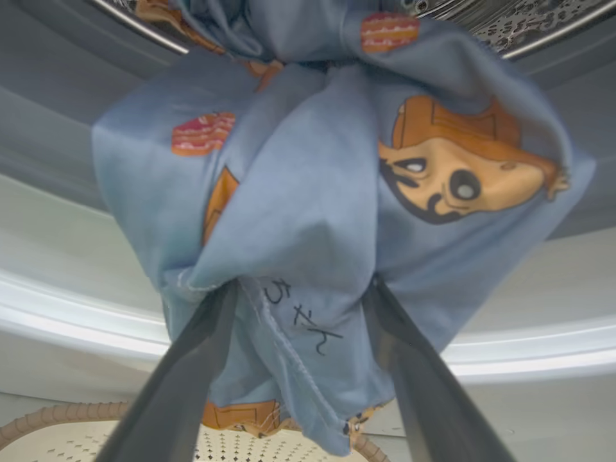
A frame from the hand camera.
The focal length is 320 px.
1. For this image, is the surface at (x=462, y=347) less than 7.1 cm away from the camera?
No.
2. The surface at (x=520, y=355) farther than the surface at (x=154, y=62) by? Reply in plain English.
Along the viewing axis, the surface at (x=520, y=355) lies beyond the surface at (x=154, y=62) by 2.9 cm.
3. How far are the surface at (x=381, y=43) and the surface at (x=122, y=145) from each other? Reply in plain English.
The straight-line distance between the surface at (x=381, y=43) and the surface at (x=122, y=145) is 8.8 cm.
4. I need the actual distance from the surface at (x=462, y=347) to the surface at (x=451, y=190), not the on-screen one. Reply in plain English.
The surface at (x=451, y=190) lies at a distance from the surface at (x=462, y=347) of about 8.9 cm.
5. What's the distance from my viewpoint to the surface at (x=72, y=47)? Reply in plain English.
In this image, the depth of the surface at (x=72, y=47) is roughly 8.8 cm.
